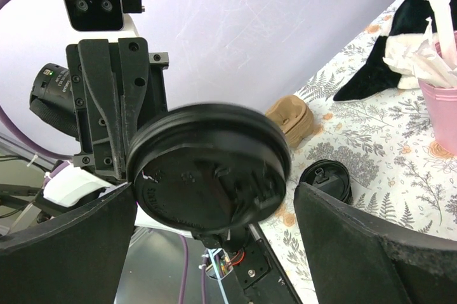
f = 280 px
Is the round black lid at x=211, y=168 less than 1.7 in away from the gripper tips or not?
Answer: Yes.
